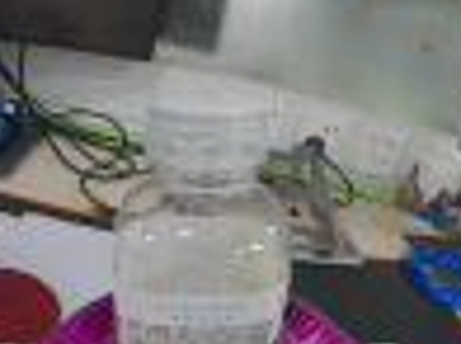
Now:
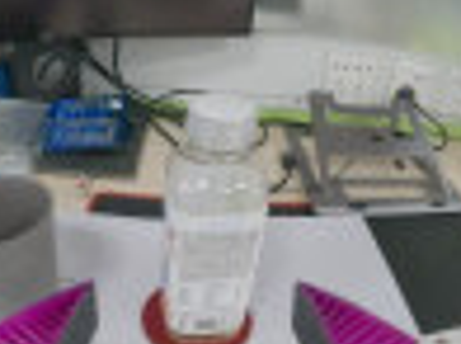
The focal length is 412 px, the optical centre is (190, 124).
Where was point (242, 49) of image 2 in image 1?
[144, 78]
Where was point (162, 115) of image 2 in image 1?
[58, 131]
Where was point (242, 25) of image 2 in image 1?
[142, 52]
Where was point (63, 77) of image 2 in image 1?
out of view
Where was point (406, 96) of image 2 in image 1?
[314, 146]
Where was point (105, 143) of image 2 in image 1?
out of view
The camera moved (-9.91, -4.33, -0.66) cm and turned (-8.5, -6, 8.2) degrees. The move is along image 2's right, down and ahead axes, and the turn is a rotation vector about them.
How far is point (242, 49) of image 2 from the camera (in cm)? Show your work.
Match in image 1: (144, 78)
Lens distortion: small
With the camera's turn undone = (144, 78) rotated by (8.5, 6, -8.2) degrees = (176, 19)
Parallax in x = 176 - 242 = -66 px
Pixels from centre = 176 - 190 = -14 px
Depth = (focal length * move right - pixels from centre * move ahead) / parallax = (412 * (-9.91) - (-14) * (-0.66)) / (-66) = (-4082.92 - 9.24) / (-66) = -4092.16 / (-66) = 62.0 cm
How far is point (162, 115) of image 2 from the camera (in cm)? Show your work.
Match in image 1: (58, 131)
Lens distortion: too large to triangulate
Estimated depth ~ 66.1 cm
